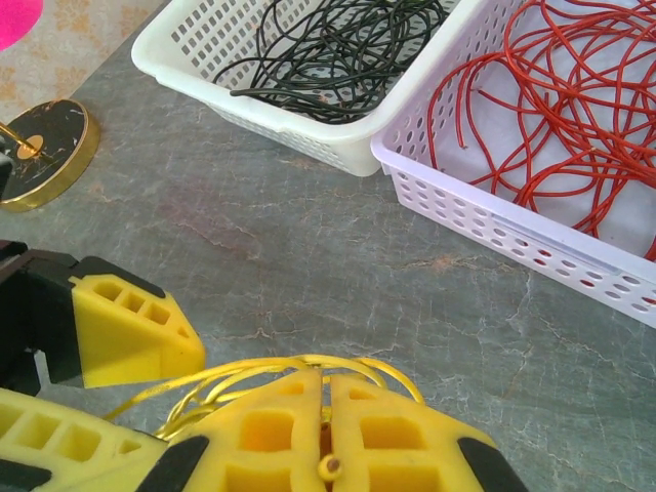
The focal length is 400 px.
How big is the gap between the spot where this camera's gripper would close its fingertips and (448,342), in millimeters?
204

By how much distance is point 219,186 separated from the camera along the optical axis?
15.56 inches

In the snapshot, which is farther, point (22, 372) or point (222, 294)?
point (222, 294)

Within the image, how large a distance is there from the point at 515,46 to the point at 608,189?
161 mm

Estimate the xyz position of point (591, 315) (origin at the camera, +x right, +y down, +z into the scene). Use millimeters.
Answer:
(172, 48, 263)

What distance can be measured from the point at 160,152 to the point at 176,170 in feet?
0.130

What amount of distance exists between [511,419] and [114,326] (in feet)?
0.762

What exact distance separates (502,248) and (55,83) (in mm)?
653

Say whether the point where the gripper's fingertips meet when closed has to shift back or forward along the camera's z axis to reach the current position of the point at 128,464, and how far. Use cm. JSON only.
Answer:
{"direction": "forward", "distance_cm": 2.6}

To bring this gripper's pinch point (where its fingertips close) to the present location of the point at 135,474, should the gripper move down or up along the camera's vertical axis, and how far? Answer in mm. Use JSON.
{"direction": "down", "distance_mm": 33}

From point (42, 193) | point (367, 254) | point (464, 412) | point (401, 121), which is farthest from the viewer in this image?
point (42, 193)

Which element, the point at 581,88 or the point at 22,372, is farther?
the point at 581,88

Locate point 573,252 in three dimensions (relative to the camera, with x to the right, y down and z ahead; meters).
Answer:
(0.128, 0.005, 0.211)

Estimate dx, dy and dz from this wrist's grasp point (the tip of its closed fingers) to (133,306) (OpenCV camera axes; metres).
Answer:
(-0.090, -0.006, 0.087)

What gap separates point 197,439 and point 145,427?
29.1cm

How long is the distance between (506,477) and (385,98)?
0.231 metres

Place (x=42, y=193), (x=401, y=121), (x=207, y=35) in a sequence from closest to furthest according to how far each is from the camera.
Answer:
(x=401, y=121), (x=207, y=35), (x=42, y=193)

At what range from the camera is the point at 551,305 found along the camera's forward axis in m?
0.271

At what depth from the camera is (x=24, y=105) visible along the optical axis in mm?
564

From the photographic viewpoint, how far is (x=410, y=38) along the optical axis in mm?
381

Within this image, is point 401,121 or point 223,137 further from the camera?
point 223,137

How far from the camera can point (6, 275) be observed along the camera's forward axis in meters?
0.153

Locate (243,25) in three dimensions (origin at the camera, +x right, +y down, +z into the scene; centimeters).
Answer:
(-9.3, -22.9, 41.9)

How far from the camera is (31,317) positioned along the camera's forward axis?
169 millimetres

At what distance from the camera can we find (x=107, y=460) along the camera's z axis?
118 millimetres

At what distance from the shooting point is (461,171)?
1.077 ft

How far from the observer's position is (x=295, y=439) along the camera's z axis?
0.064 meters
